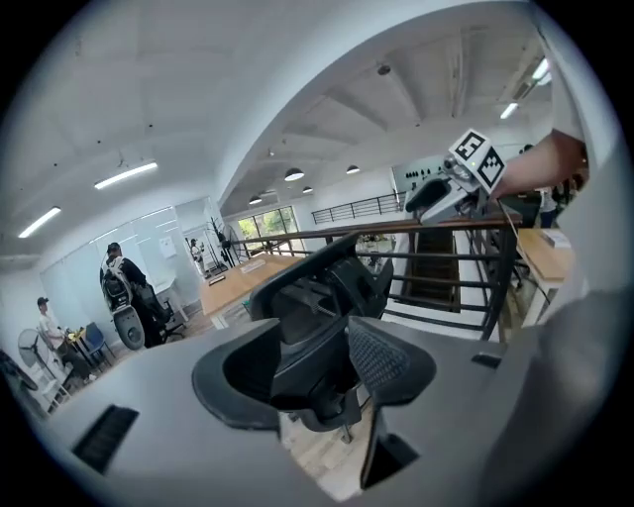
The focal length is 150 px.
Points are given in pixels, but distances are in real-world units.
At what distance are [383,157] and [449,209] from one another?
6.409 meters

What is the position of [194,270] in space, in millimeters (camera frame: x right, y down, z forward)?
(-2738, 436, 2807)

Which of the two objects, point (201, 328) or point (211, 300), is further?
point (201, 328)

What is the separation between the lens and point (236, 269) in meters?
1.704

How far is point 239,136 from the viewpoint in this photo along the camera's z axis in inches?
63.20

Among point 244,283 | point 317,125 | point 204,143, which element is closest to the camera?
point 244,283

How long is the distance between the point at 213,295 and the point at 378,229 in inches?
56.52

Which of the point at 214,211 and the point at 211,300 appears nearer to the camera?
the point at 211,300

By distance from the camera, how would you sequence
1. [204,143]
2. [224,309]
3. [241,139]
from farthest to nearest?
[204,143], [241,139], [224,309]

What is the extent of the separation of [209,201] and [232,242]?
1.437m

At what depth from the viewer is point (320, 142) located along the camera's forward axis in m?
4.249

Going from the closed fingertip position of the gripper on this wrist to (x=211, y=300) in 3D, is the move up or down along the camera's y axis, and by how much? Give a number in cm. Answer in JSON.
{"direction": "down", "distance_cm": 35.3}

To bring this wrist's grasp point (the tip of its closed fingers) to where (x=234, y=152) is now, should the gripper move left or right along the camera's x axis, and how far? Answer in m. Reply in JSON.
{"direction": "left", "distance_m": 1.243}

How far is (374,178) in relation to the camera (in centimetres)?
550.9

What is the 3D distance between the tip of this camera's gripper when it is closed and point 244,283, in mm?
1297

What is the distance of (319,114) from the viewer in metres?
2.990

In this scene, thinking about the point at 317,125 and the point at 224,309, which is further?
the point at 317,125

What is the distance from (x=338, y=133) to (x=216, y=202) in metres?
4.240

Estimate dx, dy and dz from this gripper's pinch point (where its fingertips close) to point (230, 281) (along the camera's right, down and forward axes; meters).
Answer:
(-0.871, 0.251, 1.255)

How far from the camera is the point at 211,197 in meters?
3.088

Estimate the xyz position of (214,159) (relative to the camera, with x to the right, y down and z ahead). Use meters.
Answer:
(-2.239, -2.022, 2.603)

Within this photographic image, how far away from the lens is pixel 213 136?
216.8 cm

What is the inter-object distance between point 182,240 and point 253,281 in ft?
9.255

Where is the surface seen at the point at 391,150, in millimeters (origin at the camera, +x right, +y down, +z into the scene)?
(2813, -3795, 4584)

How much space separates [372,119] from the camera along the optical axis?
3.524 metres

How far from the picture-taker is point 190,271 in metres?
2.738

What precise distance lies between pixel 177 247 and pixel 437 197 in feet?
13.021
